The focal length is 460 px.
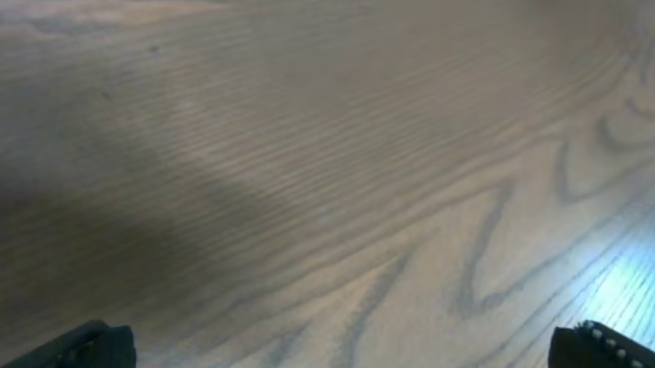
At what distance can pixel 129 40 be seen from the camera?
0.244m

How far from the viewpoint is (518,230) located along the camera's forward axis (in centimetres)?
31.2

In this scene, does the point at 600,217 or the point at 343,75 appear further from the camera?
the point at 600,217

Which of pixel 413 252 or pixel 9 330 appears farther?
pixel 413 252

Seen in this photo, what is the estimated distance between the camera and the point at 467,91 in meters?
0.343

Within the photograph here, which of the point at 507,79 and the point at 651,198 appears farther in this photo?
the point at 651,198

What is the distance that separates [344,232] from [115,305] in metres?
0.117

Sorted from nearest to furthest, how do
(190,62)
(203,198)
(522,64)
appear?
(203,198)
(190,62)
(522,64)

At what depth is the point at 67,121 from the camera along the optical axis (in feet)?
0.709

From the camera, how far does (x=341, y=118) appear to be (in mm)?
284

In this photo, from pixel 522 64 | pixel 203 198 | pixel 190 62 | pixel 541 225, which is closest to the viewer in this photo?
pixel 203 198

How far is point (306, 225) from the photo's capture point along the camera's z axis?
246 mm

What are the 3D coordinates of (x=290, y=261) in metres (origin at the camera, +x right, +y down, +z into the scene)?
(-0.018, 0.039, 0.236)

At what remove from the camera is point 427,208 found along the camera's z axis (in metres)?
0.285

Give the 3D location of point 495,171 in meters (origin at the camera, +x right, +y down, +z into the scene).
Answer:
(0.120, -0.009, 0.324)

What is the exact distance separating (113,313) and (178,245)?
3.9 cm

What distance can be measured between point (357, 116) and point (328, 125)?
0.022 metres

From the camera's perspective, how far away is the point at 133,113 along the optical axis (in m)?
0.231

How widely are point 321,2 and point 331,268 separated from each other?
0.182 meters

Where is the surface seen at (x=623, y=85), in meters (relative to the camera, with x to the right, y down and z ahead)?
(0.298, -0.099, 0.448)

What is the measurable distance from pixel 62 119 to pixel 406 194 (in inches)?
7.35

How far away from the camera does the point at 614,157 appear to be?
0.394 metres

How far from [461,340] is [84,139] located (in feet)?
0.733
